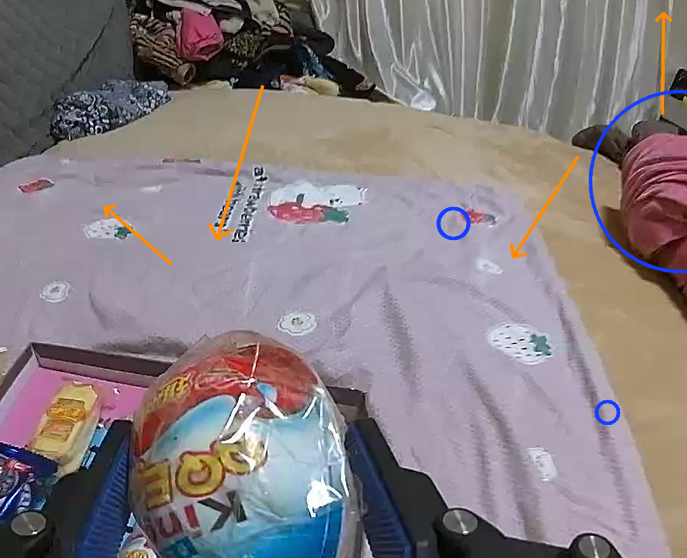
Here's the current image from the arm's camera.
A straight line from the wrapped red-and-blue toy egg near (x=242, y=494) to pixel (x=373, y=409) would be 13 inches long.
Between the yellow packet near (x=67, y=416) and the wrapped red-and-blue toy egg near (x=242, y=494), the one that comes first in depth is the wrapped red-and-blue toy egg.
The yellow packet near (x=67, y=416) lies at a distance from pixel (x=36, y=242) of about 13 inches.
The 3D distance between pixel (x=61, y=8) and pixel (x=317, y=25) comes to 55 inches.
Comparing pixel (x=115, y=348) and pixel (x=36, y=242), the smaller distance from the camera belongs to pixel (x=115, y=348).
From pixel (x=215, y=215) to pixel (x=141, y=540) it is 19 inches.
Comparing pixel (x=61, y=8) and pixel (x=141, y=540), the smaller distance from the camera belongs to pixel (x=141, y=540).
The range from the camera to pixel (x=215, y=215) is 25 inches.
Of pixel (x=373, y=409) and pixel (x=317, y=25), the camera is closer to pixel (x=373, y=409).
